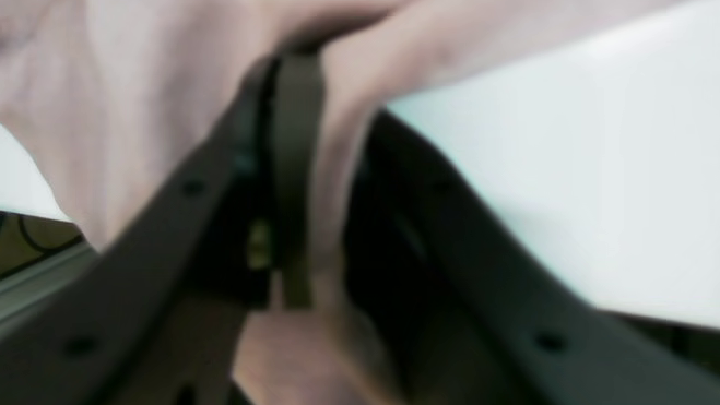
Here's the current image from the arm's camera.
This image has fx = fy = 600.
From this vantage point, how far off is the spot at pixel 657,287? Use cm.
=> 11.0 cm
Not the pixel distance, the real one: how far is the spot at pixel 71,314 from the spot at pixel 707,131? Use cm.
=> 9.7 cm
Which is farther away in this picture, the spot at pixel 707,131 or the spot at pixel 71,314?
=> the spot at pixel 707,131
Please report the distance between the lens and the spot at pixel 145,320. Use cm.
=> 6.1 cm
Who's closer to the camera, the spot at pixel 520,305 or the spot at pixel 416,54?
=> the spot at pixel 520,305
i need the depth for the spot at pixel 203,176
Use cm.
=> 8.5 cm
